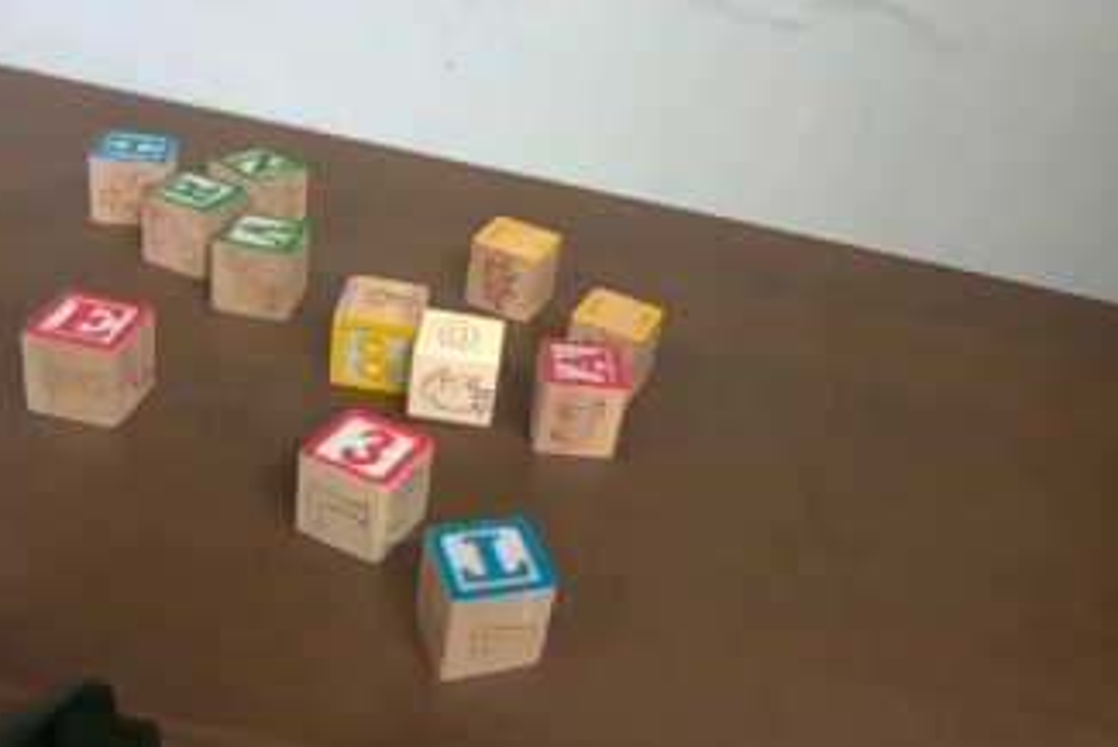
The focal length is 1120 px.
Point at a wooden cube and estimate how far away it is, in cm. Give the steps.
Location: (87, 339)
Edges: (87, 294), (87, 421)
Size in the image = 421 - 294 = 127 px
Actual size ≈ 4.2 cm
Distance = focal length · actual size / size in the image = 1120 · 4.2 / 127 = 37.0 cm
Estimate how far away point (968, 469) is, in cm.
46.5
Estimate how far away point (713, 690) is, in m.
0.33
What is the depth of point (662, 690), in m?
0.33
